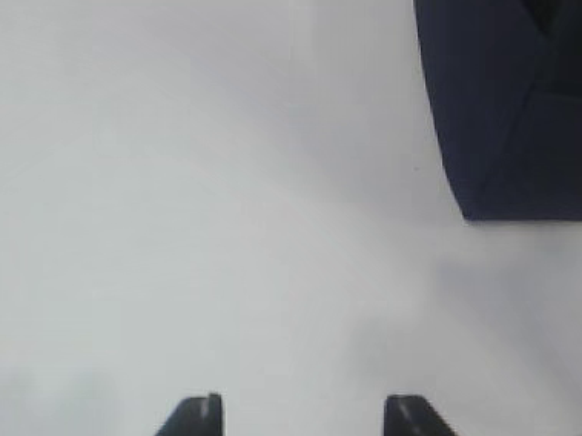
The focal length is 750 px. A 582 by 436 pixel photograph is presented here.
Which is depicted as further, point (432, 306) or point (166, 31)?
point (166, 31)

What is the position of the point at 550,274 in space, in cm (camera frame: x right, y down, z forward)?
(13.8, 3.0, 40.2)

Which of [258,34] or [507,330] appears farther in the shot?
[258,34]

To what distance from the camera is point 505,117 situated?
0.36 metres

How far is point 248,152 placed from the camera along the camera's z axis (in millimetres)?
474

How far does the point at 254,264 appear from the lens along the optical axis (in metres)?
0.42

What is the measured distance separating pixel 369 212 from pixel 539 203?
0.09m

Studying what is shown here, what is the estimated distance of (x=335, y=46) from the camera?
53.2 cm

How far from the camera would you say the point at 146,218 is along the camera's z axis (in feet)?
1.46

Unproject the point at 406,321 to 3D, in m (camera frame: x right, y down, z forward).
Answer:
(0.060, 0.054, 0.390)

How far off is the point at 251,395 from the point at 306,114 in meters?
0.20

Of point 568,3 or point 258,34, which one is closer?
point 568,3

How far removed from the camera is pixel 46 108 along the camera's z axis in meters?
0.51

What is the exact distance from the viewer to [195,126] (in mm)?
491

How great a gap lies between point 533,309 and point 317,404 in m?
0.12

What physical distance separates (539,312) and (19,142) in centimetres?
33.6

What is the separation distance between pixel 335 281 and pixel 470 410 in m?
0.10

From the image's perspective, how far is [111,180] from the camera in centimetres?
46.6

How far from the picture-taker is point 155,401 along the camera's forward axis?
0.37 metres

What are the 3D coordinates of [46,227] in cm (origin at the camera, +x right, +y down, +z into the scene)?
(-14.4, 0.6, 44.5)

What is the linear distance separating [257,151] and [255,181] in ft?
0.08
